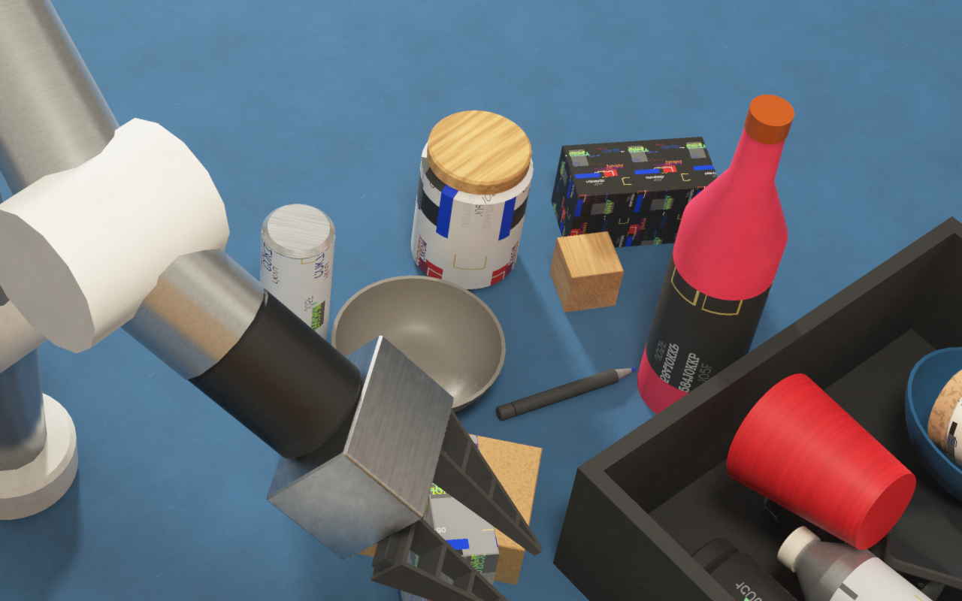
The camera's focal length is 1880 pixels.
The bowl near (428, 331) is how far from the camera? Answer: It's about 1.48 m away.
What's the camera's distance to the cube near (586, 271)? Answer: The depth is 1.49 m.
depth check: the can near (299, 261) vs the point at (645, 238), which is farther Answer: Probably the point at (645, 238).
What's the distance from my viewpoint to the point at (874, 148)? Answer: Looks like 1.68 m.
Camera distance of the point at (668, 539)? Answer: Maybe 1.24 m.
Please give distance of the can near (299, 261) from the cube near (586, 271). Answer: My estimate is 0.25 m.
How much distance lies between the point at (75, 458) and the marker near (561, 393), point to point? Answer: That's roughly 0.37 m.
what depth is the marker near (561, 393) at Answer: I'd estimate 1.45 m.
